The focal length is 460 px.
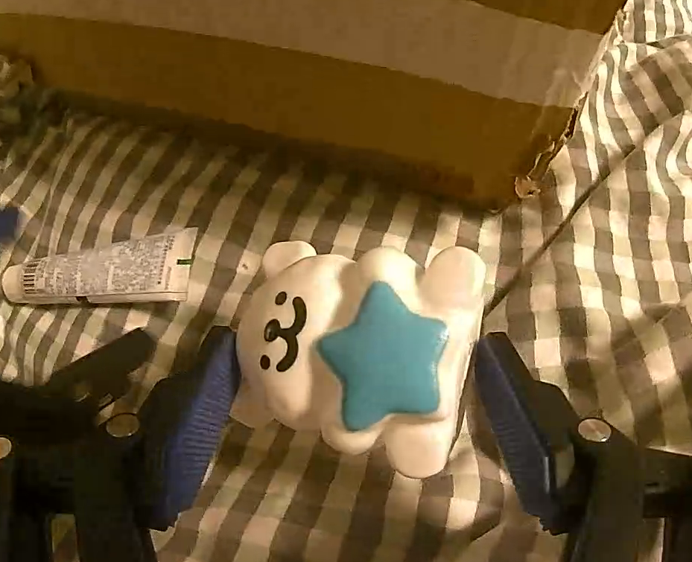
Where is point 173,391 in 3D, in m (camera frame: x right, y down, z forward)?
(-0.035, 0.023, 0.087)

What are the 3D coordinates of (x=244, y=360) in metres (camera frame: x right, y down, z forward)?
(-0.024, 0.020, 0.108)

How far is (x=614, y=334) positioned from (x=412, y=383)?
0.09 meters

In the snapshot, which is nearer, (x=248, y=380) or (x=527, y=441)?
(x=527, y=441)

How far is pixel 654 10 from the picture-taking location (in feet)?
0.80

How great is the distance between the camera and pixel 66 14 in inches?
5.26

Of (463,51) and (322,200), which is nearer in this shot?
(463,51)

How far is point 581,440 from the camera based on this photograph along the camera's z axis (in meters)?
0.07

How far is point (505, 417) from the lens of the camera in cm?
8.8

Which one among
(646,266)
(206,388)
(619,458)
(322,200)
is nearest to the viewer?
(619,458)

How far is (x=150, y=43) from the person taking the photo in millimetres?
140

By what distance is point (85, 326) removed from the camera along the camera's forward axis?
17.9 centimetres

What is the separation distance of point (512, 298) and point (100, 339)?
6.57 inches

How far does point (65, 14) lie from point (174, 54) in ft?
0.18

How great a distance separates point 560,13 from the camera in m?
0.09

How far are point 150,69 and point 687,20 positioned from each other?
0.37 meters

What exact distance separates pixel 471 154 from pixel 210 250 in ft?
0.36

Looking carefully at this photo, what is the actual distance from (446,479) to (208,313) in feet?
0.36

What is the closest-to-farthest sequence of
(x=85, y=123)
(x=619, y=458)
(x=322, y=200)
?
(x=619, y=458), (x=322, y=200), (x=85, y=123)

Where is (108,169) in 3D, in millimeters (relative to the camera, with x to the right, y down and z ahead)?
(-121, -53, 206)

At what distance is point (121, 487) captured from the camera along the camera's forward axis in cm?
6.1

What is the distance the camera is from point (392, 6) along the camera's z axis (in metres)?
0.10

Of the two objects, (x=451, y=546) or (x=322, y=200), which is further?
(x=322, y=200)
